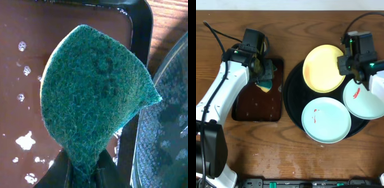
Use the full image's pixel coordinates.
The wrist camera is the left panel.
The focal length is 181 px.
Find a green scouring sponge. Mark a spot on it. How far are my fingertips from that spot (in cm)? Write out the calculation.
Where the fingertips would meet: at (81, 152), depth ≈ 9.5 cm
Green scouring sponge: at (93, 94), depth ≈ 8.1 cm
Ahead = object depth - fingertip depth = 8.1 - 9.5 = -1.4 cm
Right of the fingertips ≈ 0.5 cm
Down from the fingertips ≈ -3.1 cm
Straight-line distance = sqrt(ahead^2 + right^2 + down^2) = sqrt((-1.4)^2 + 0.5^2 + (-3.1)^2) = 3.4 cm
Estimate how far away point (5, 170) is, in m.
0.19
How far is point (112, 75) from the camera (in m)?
0.08
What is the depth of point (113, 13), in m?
0.18
